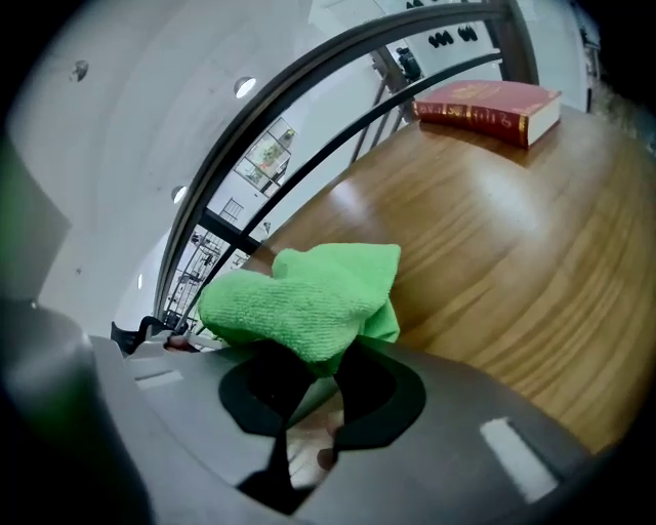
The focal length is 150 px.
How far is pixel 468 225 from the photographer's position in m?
0.125

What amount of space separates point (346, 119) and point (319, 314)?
2007 millimetres

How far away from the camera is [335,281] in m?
0.082

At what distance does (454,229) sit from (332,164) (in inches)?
71.07

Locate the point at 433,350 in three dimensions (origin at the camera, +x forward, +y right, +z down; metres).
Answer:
(0.101, 0.083, 0.076)

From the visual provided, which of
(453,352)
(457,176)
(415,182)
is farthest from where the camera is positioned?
(415,182)

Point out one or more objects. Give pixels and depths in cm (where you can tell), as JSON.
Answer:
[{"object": "bright green cloth", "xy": [303, 297], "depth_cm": 7.3}, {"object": "book", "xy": [492, 106]}]

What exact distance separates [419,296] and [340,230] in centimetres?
16.1

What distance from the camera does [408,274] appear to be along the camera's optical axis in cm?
14.8

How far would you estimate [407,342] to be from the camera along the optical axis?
0.382ft

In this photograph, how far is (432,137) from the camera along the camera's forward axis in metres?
0.214

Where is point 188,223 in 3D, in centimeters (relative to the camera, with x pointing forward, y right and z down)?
(41.4, -48.5, -11.6)

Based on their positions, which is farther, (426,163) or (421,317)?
(426,163)

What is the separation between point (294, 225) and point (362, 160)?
22.8 centimetres

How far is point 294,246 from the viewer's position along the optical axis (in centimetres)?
32.6

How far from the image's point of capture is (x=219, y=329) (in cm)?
6.8

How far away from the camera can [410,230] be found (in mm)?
169

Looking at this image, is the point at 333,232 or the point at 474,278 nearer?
the point at 474,278
